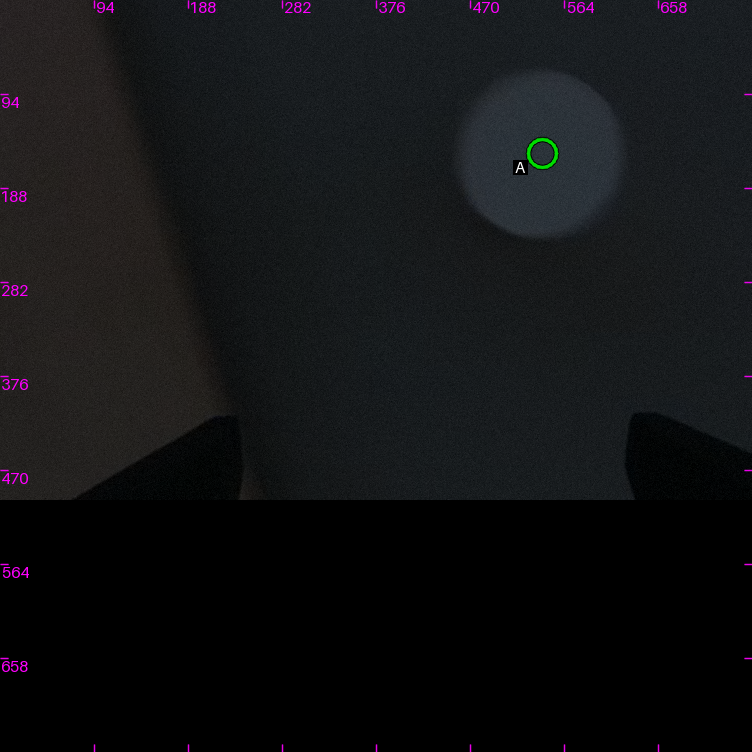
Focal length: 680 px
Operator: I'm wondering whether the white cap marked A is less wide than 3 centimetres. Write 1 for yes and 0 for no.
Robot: 0
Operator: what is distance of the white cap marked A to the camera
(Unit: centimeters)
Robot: 18.4
